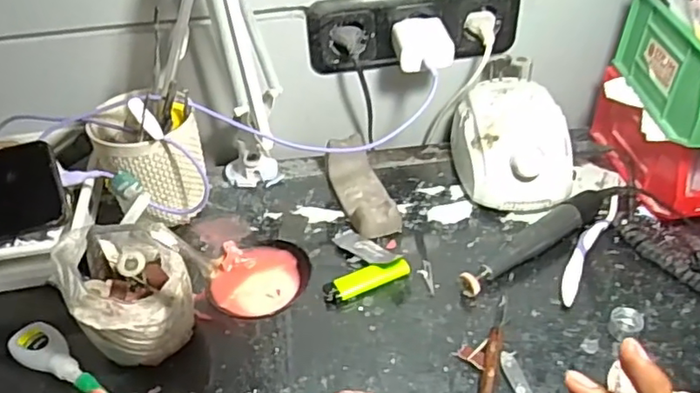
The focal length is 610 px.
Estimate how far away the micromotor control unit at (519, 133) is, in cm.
63.0
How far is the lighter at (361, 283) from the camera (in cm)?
53.9
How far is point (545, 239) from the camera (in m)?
0.553
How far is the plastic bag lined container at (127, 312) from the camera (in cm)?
48.0
